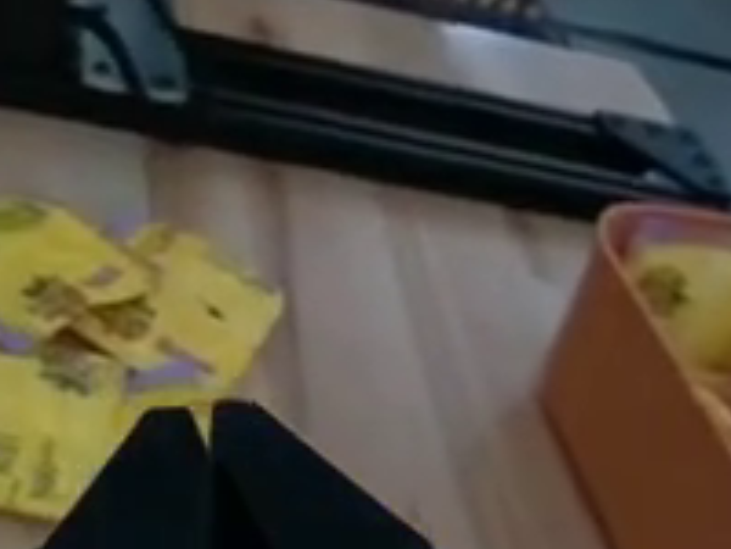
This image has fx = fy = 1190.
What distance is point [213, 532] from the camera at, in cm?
8.2
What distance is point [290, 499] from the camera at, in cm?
8.5
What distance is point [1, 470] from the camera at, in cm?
36.8
